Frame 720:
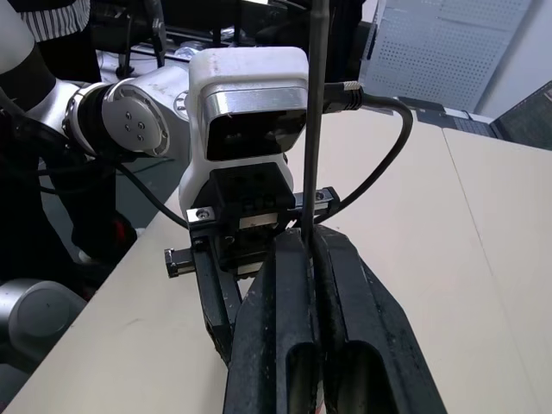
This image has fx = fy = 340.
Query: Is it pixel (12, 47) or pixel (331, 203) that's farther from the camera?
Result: pixel (12, 47)
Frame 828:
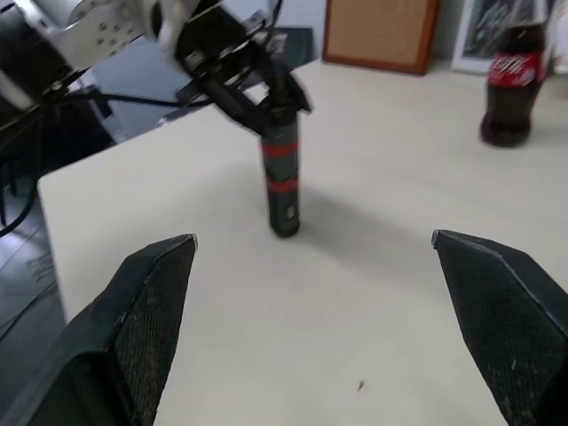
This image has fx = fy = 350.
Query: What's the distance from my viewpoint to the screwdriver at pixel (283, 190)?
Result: 306 millimeters
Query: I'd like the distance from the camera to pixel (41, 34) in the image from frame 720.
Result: 631 millimeters
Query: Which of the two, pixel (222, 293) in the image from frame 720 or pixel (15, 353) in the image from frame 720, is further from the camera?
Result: pixel (15, 353) in the image from frame 720
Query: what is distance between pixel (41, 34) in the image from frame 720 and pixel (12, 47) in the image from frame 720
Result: 490 millimeters
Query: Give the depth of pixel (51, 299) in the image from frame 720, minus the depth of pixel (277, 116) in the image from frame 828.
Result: 126 millimeters
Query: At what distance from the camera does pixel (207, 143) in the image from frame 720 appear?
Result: 138 millimeters
